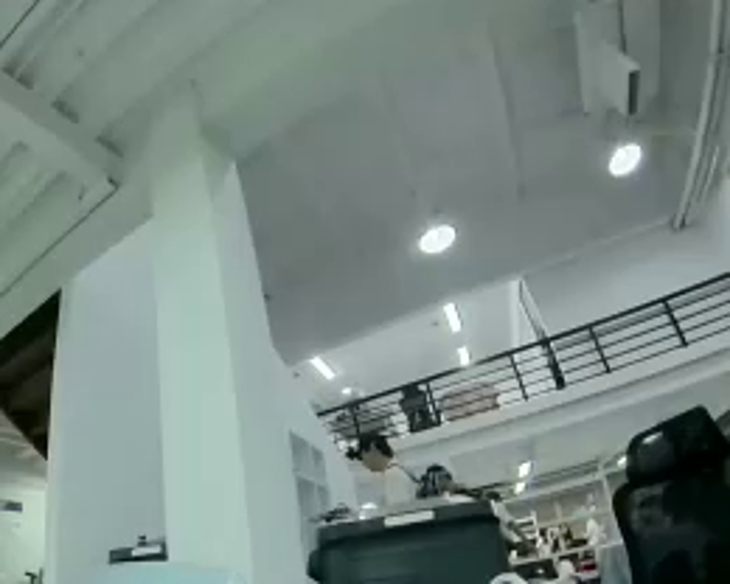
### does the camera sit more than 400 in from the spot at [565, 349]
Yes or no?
No

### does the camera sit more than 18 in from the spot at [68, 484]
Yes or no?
Yes

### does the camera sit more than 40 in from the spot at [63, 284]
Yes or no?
Yes

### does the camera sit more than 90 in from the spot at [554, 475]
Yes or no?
Yes

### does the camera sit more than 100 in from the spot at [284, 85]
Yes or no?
No

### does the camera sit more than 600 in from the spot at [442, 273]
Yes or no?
No

